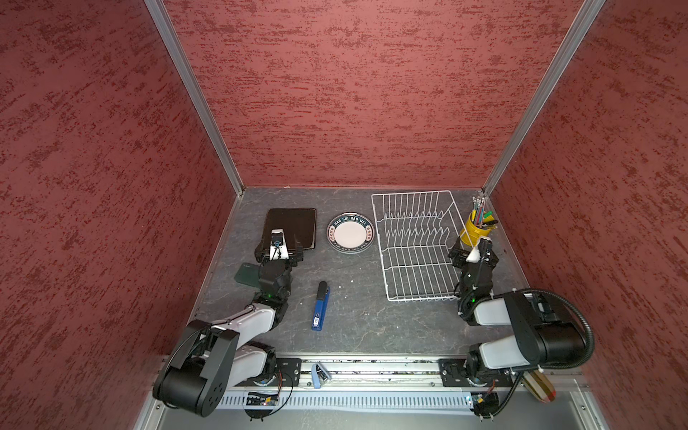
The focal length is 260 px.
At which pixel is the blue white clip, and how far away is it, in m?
(318, 375), 0.727 m
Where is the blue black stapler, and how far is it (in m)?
(323, 290), 0.871 m
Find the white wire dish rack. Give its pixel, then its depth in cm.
(418, 244), 102.0 cm
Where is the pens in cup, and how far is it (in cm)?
(482, 218), 100.5 cm
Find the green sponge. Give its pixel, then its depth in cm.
(258, 276), 63.5 cm
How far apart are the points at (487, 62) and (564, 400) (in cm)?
103.7
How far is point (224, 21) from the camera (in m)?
0.760
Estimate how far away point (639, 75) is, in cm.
61.9
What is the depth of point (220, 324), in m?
0.479
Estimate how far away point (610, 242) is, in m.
0.680
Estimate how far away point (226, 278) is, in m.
0.945
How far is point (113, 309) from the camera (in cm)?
61.0
